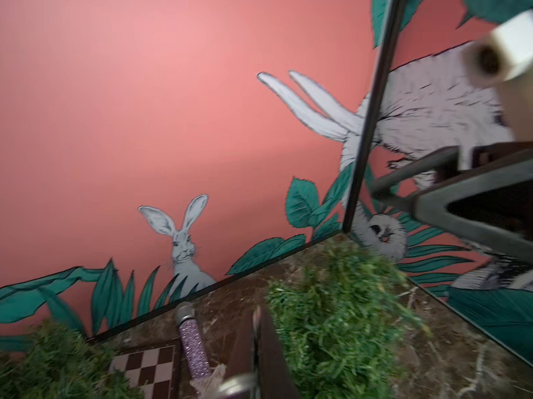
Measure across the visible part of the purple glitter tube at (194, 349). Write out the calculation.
Actual span ≈ 16.7 cm
Edges: (181, 303), (202, 377)
Span in pixels = √((202 − 181)² + (377 − 303)²) = 77 px
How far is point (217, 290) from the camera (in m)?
0.671
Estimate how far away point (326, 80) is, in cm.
65.6
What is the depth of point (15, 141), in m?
0.372
